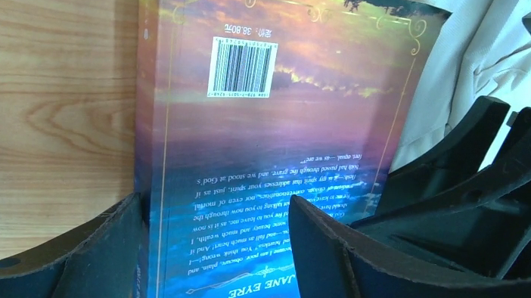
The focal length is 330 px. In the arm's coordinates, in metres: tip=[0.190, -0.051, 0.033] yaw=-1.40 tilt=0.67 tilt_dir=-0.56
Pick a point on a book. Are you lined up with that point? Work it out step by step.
Book: at (281, 59)
Spot straight below the gripper: (215, 200)
Gap right in the image ≈ 0.028 m
Gap up in the image ≈ 0.062 m
Image right, in the arm's axes = (cos(yaw), sin(yaw)) = (cos(-1.40), sin(-1.40)) = (0.170, -0.985)
Image up, in the arm's axes = (-sin(yaw), cos(yaw)) = (0.985, 0.170)
Move = gap right × image right + gap up × image up = 0.028 × (0.170, -0.985) + 0.062 × (0.985, 0.170) = (0.066, -0.017) m
New position = tip + move = (0.190, -0.051) + (0.066, -0.017) = (0.256, -0.068) m
Length of the move = √(0.066² + (-0.017)²) = 0.068 m
Lined up (within 0.02 m)? 0.068 ≥ 0.02, so no
